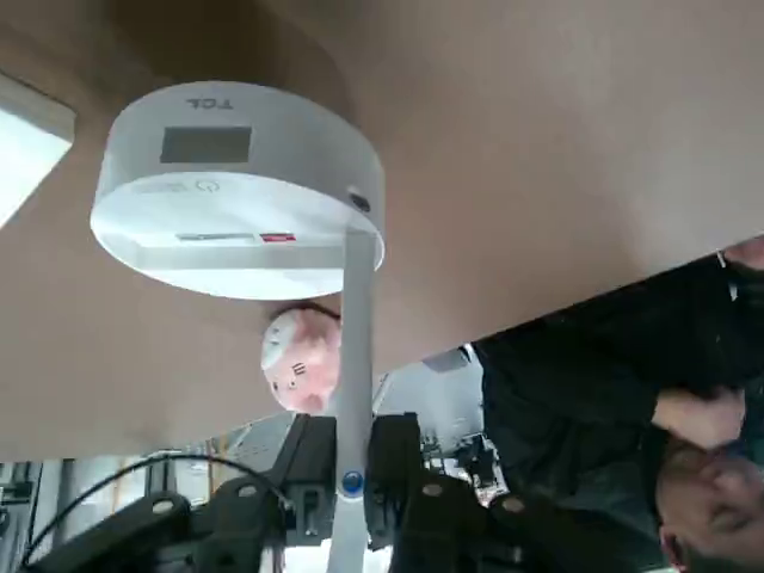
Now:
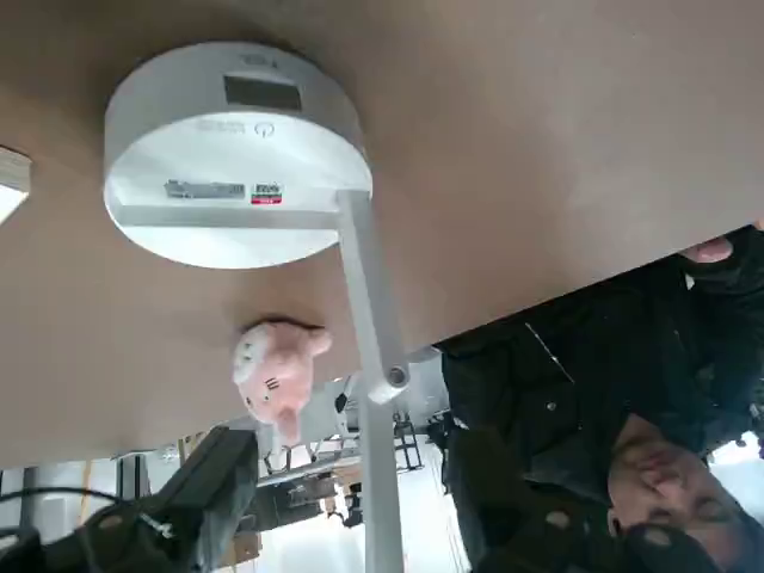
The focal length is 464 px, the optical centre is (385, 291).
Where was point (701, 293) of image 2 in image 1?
[745, 304]
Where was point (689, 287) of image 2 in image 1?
[733, 298]
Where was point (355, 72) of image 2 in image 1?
[388, 25]
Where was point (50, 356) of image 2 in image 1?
[87, 335]
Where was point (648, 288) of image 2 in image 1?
[690, 295]
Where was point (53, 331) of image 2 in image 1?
[90, 306]
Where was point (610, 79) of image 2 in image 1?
[651, 39]
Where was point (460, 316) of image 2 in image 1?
[491, 314]
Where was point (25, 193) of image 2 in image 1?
[69, 144]
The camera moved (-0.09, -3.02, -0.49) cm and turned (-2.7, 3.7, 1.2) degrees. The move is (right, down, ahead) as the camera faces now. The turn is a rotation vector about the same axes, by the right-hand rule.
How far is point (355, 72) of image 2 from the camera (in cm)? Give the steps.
Same point in image 1: (388, 25)
Lens distortion: small
With the camera's turn undone = (388, 25) rotated by (2.7, -3.7, -1.2) degrees = (352, -5)
Shift in y = -5 - 72 = -77 px
Pixels from centre = -5 - 291 = -296 px
Depth = (focal length · move down - pixels from centre · move ahead) / shift = (464 · (-3.02) - (-296) · (-0.49)) / (-77) = (-1401.28 - 145.04) / (-77) = -1546.32 / (-77) = 20.1 cm
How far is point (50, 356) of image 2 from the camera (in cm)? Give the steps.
Same point in image 1: (87, 335)
Lens distortion: small
With the camera's turn undone = (87, 335) rotated by (2.7, -3.7, -1.2) degrees = (45, 321)
Shift in y = 321 - 356 = -35 px
Pixels from centre = 321 - 291 = 30 px
Depth = (focal length · move down - pixels from centre · move ahead) / shift = (464 · (-3.02) - 30 · (-0.49)) / (-35) = (-1401.28 - (-14.7)) / (-35) = -1386.58 / (-35) = 39.6 cm
